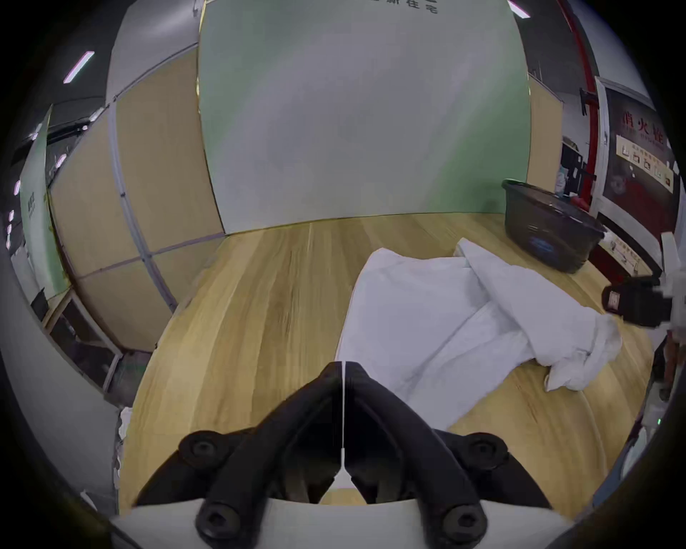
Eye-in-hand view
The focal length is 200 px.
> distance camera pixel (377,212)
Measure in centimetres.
From the lens, pixel (377,212) is about 60.0 centimetres away.
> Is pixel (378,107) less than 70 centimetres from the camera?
yes
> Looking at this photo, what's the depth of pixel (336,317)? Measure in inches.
Seen from the camera, pixel (336,317) lies at a depth of 11.6 inches.
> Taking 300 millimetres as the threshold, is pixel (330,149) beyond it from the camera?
yes
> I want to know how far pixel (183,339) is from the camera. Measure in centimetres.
In this image, the depth of pixel (183,339) is roughly 26.2 centimetres.
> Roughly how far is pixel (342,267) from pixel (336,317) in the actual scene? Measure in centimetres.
The distance from pixel (342,267) to pixel (336,317) is 12.6 centimetres.
